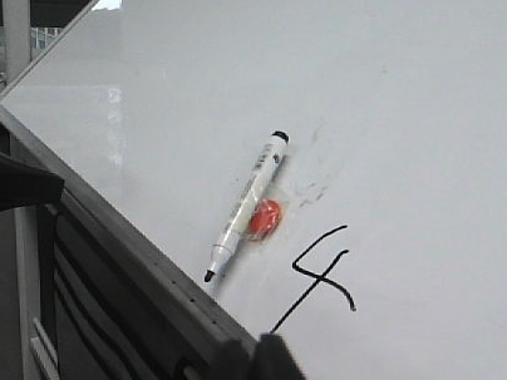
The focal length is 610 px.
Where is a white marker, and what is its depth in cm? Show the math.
Location: (269, 161)
Edge pixels: (208, 281), (283, 132)
Span in the image = √((283 - 208)² + (281 - 132)²) = 167 px
True span ≈ 13.0 cm
Distance = focal length × true span / span in the image = 610 × 13.0 / 167 = 47.5 cm
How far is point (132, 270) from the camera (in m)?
0.508
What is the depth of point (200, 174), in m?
0.527
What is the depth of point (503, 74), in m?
0.393
